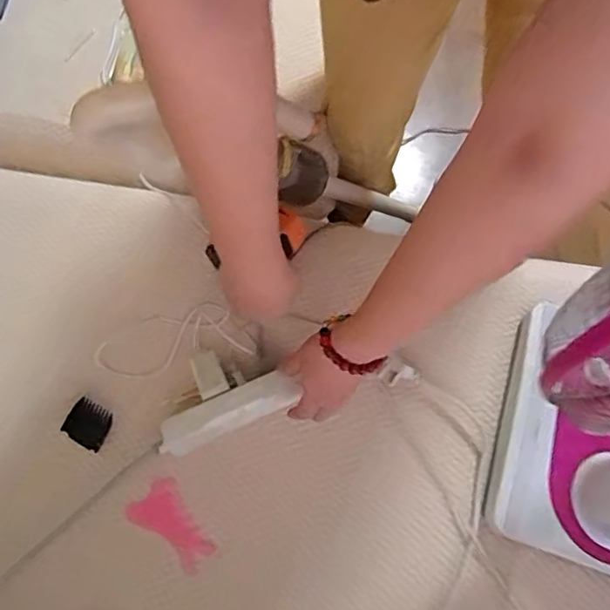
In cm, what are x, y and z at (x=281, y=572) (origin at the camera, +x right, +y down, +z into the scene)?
(-2.7, 29.2, 62.6)

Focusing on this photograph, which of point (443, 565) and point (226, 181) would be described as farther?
point (443, 565)

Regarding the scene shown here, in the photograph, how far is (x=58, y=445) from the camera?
615 millimetres

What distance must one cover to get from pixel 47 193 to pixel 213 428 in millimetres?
419

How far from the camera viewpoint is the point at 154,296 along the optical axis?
0.678 metres

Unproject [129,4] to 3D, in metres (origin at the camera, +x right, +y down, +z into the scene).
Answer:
(-0.095, -0.163, 0.281)

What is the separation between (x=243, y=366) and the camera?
64.1 cm

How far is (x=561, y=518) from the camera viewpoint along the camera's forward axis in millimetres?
612

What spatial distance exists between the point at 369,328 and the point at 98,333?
0.357m

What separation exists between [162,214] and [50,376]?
247 millimetres

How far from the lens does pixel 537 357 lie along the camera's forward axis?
663 millimetres

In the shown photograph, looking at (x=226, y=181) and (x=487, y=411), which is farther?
(x=487, y=411)

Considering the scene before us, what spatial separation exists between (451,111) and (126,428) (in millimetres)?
1036

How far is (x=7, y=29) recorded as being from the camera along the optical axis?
0.797 m

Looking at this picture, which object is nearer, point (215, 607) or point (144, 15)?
point (144, 15)

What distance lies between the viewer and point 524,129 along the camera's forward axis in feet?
1.011

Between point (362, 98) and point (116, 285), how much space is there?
0.398 m

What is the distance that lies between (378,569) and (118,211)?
55.1 cm

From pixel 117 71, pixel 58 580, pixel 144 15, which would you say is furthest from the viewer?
pixel 117 71

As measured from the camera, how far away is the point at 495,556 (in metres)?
0.635

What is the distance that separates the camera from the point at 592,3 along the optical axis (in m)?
0.259

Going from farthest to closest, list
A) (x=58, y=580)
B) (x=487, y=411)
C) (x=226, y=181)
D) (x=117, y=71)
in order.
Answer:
(x=117, y=71) → (x=487, y=411) → (x=58, y=580) → (x=226, y=181)

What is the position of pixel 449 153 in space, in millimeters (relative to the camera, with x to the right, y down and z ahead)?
(341, -363, 1290)
